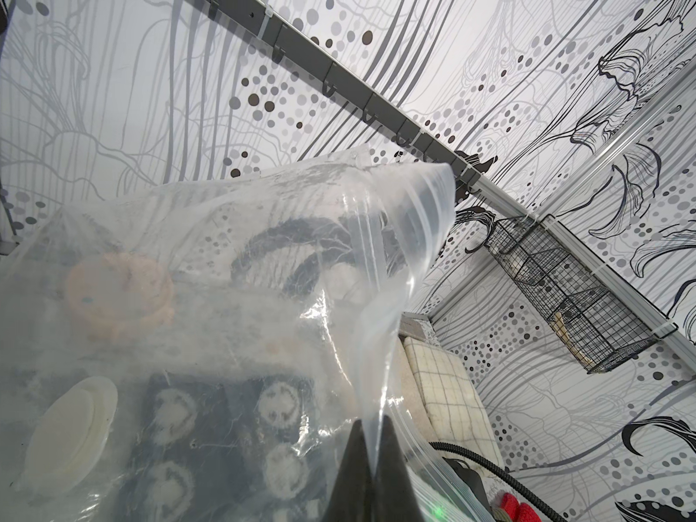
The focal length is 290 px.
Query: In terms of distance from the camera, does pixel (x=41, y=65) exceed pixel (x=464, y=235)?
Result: no
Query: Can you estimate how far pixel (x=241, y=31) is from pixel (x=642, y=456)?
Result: approximately 0.979 meters
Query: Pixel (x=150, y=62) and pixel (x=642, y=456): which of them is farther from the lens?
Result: pixel (x=642, y=456)
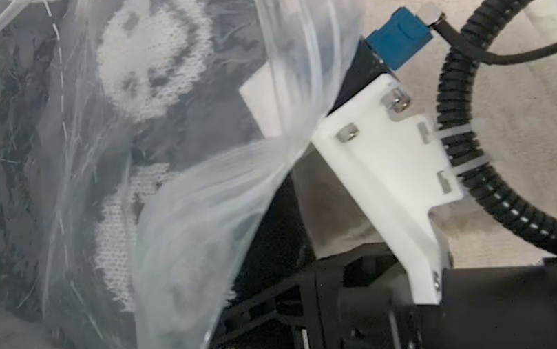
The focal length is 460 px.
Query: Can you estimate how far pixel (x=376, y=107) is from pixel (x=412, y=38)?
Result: approximately 0.024 meters
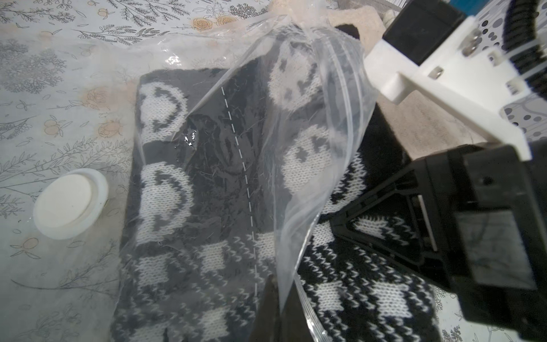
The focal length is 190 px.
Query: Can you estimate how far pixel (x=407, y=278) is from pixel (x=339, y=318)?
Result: approximately 0.053 meters
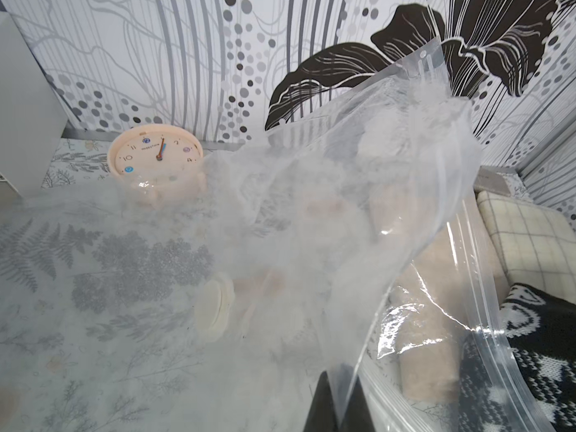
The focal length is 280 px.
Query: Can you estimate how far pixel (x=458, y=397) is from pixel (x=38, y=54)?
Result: approximately 0.704 meters
